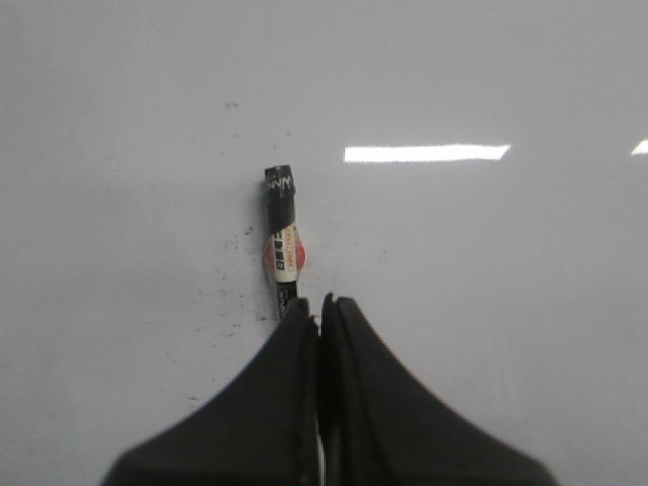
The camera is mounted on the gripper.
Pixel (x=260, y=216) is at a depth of thirty-six centimetres.
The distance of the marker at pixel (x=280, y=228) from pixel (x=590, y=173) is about twenty-three centimetres.
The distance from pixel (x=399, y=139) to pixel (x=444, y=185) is five centimetres.
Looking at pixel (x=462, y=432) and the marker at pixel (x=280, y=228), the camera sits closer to pixel (x=462, y=432).
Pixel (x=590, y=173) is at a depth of thirty-seven centimetres.
